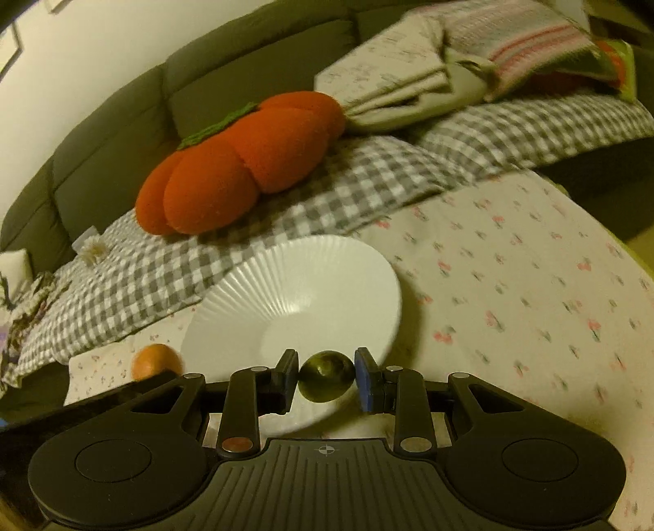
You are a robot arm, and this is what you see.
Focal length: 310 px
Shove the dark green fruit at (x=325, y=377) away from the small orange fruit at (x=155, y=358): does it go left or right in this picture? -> right
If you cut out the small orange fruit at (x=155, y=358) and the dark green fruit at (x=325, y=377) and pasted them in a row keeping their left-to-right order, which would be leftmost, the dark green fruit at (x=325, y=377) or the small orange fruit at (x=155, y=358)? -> the small orange fruit
